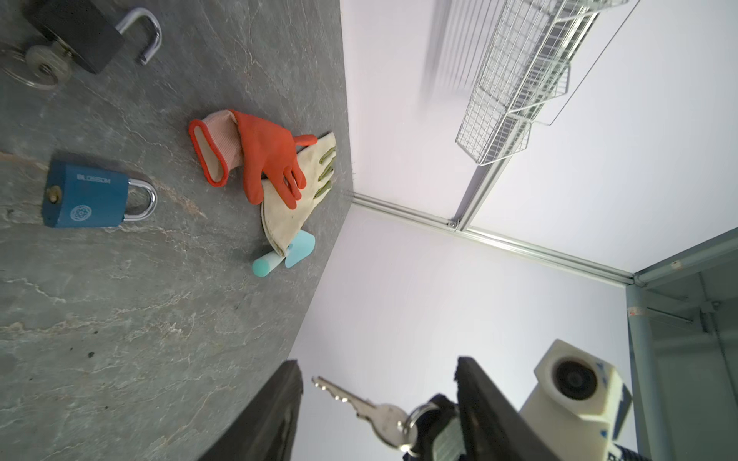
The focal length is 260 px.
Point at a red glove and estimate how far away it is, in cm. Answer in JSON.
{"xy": [267, 156], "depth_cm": 31.0}
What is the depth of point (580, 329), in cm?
78.5
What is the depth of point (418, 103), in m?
0.599
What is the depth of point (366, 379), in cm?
69.4
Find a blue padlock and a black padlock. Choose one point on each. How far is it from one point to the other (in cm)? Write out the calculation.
Blue padlock: pixel (89, 195), depth ≈ 16.4 cm
Black padlock: pixel (80, 32), depth ≈ 14.6 cm
Difference across the image ≈ 8.5 cm
Depth difference = 16.4 − 14.6 = 1.8 cm
Distance = √(difference across the image² + depth difference²) = √(8.5² + 1.8²) = 8.7 cm
